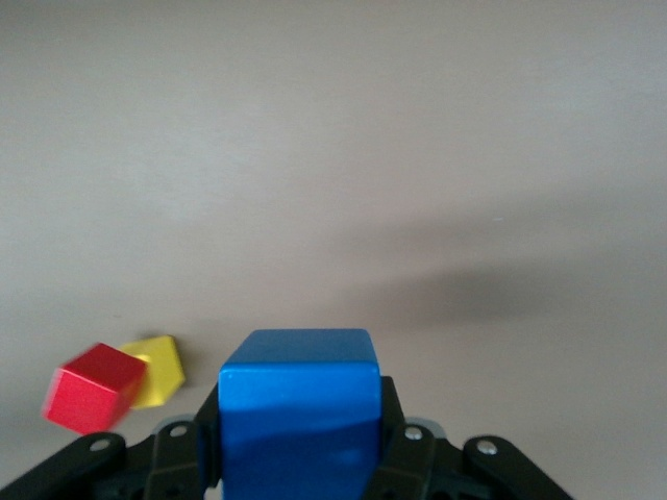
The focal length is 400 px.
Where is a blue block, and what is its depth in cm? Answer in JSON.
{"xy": [299, 396], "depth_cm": 12.1}
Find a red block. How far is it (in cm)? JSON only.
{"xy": [94, 390], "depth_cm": 30.4}
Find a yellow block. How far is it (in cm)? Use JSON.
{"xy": [156, 351], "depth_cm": 37.3}
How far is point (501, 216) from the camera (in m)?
0.366
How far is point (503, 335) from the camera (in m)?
0.384
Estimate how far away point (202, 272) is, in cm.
38.8
